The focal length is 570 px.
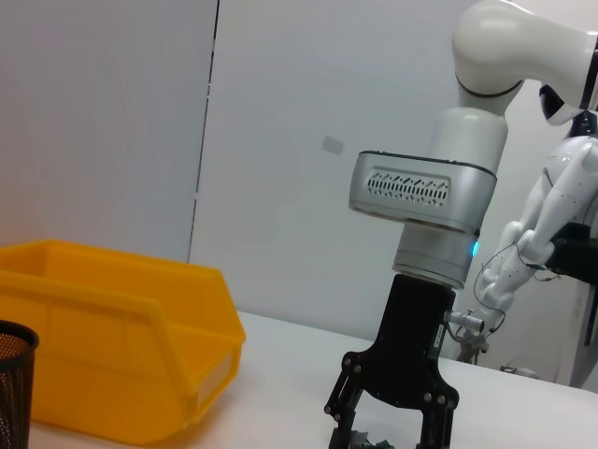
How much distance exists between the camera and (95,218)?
25.37 inches

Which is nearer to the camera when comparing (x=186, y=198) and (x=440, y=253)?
(x=440, y=253)

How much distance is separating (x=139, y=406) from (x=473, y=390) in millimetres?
401

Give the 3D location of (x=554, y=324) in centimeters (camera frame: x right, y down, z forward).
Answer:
(105.8, 39.5, 232.8)

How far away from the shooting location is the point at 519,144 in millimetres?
2339

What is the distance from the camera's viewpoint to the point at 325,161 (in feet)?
2.655

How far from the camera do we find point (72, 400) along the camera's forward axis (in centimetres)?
44.1

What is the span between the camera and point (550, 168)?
193.7 cm

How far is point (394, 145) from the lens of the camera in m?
0.784

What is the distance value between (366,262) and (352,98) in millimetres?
230

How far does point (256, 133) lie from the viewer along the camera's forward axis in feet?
2.728

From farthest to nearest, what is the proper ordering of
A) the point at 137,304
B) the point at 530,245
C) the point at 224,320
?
the point at 530,245 → the point at 224,320 → the point at 137,304

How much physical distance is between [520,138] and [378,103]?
176.0 centimetres

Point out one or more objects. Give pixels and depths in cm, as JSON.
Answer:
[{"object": "yellow bin", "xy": [113, 347], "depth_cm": 42.5}]

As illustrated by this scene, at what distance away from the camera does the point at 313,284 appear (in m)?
0.830

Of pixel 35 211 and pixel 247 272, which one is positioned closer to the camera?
pixel 35 211

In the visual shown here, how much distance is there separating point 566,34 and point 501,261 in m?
1.636

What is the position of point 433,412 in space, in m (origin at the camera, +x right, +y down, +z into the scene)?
(0.101, 0.134, 0.415)
